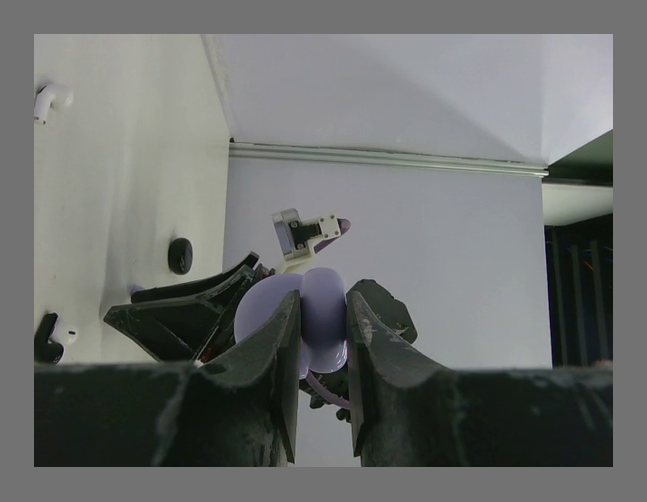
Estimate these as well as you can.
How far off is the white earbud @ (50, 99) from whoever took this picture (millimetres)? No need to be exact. 206 millimeters
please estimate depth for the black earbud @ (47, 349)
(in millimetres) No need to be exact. 208 millimeters
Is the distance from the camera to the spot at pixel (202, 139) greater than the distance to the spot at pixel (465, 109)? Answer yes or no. no
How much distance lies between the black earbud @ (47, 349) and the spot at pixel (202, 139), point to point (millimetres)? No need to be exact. 471 millimeters
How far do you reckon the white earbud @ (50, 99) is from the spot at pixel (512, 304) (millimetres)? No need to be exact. 1066 millimeters
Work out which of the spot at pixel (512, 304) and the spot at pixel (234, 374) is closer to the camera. the spot at pixel (234, 374)
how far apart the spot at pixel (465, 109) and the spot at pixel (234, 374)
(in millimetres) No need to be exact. 853 millimeters
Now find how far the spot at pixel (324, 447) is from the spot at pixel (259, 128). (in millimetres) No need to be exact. 808 millimeters
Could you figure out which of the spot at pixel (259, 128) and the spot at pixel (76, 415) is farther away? the spot at pixel (259, 128)
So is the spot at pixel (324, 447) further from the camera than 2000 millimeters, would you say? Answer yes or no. no
